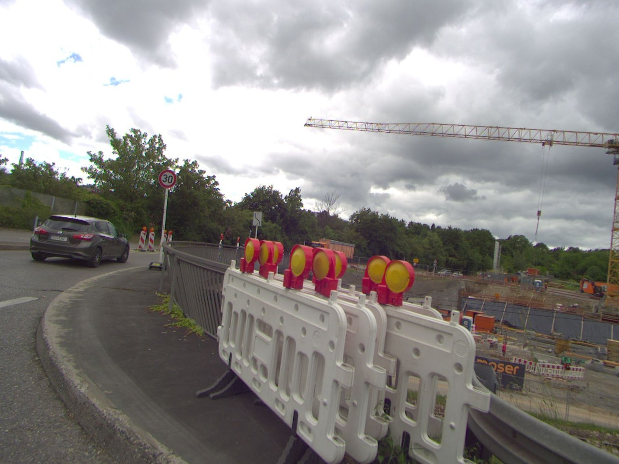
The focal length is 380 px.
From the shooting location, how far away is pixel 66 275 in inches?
387

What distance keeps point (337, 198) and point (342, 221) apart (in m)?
4.70

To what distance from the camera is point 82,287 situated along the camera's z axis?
301 inches

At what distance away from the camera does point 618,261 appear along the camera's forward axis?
6007 centimetres

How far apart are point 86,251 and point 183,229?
31482mm

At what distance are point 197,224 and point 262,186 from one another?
2180cm

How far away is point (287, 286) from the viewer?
10.4 ft

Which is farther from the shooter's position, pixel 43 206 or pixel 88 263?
pixel 43 206

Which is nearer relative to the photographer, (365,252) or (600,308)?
(600,308)

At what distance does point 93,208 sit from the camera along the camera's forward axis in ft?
102

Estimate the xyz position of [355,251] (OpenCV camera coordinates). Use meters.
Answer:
(8.98, 3.66, 74.33)

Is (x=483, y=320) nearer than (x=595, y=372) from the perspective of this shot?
No

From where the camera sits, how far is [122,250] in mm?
14277

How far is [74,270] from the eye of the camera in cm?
1085

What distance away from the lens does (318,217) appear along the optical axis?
75.0 meters

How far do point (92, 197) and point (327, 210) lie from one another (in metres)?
47.5

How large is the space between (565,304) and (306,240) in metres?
46.2

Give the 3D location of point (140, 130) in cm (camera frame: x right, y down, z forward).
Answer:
(-1576, -908, 3596)

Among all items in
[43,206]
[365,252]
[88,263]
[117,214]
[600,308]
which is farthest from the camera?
[365,252]

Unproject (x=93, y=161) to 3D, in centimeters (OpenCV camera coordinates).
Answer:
(-1950, -615, 3485)

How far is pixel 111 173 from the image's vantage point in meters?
36.5

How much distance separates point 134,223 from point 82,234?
27.0 meters

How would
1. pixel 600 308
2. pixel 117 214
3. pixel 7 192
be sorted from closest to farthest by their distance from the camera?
pixel 7 192
pixel 117 214
pixel 600 308
